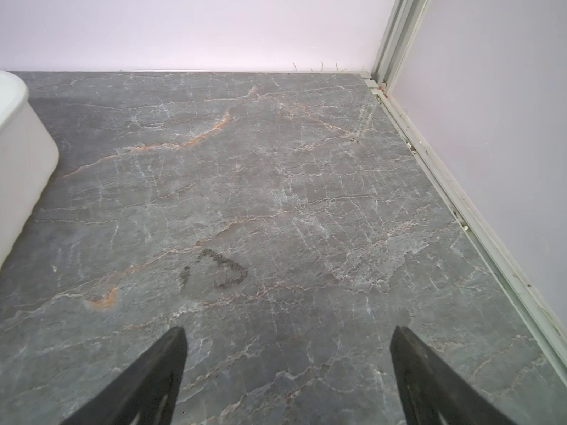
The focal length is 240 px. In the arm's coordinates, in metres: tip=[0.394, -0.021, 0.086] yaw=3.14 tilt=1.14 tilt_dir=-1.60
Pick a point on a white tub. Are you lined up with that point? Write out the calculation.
White tub: at (16, 139)
Going straight down, the gripper lands at: (278, 366)
Error right in the picture ≈ -0.198 m
Error up in the picture ≈ 0.129 m
Picture right, in the arm's axes = (cos(yaw), sin(yaw)) = (cos(3.14), sin(3.14)) = (-1.000, 0.002)
Picture up, in the arm's axes = (-sin(yaw), cos(yaw)) = (-0.002, -1.000)
Move = error right × picture right + error up × picture up = -0.198 × (-1.000, 0.002) + 0.129 × (-0.002, -1.000) = (0.198, -0.129) m
New position = tip + move = (0.394, -0.021) + (0.198, -0.129) = (0.592, -0.150) m
Distance to move = √(0.198² + (-0.129)²) = 0.236 m
Lined up (within 0.02 m)? 0.236 ≥ 0.02, so no
